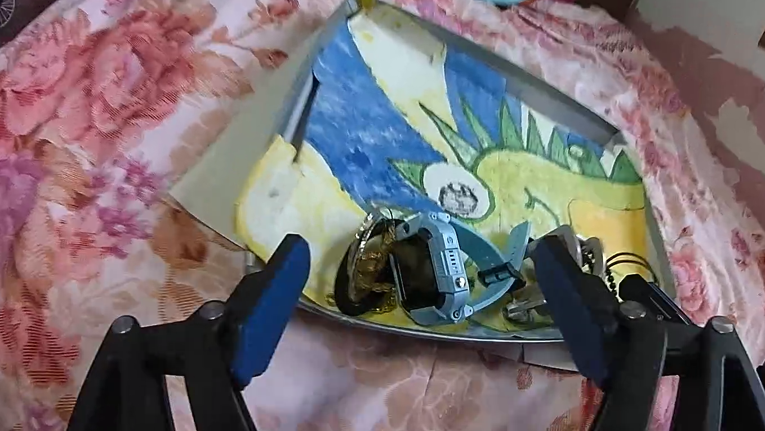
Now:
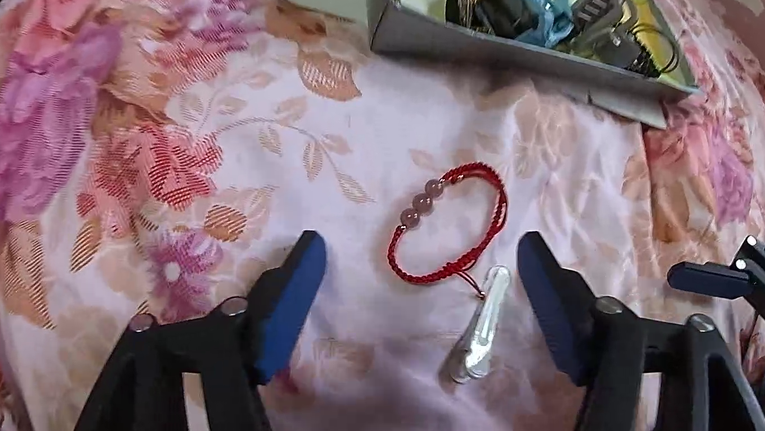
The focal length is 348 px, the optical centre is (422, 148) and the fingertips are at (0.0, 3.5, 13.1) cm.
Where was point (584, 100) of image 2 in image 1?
[513, 359]
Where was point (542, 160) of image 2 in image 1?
out of view
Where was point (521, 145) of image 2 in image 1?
out of view
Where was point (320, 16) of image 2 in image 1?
[209, 234]
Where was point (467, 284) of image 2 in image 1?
out of view
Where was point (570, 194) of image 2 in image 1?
out of view
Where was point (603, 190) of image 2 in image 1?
out of view
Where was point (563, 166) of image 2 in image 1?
out of view
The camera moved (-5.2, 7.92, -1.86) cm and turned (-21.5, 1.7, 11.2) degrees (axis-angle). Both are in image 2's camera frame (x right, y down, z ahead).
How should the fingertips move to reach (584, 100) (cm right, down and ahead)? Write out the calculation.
Same point in image 1: (513, 359)
Lens distortion: too large to triangulate
Estimated depth ≈ 23.5 cm
Right of the camera ≈ 11.9 cm
Down from the camera ≈ -3.5 cm
From the fingertips = (right, down, depth) - fingertips = (11.9, -3.5, 23.5) - (0.0, 3.5, 13.1) = (11.9, -7.0, 10.4) cm
Is that point where the fingertips would close? no
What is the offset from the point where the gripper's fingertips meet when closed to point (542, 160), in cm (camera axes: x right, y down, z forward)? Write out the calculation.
Same point in image 1: out of view, so can't triangulate
Estimated depth ≈ 18.2 cm
Right of the camera ≈ 6.6 cm
Down from the camera ≈ 0.6 cm
From the fingertips = (right, down, depth) - fingertips = (6.6, 0.6, 18.2) - (0.0, 3.5, 13.1) = (6.6, -2.9, 5.1) cm
Is that point where the fingertips would close? no
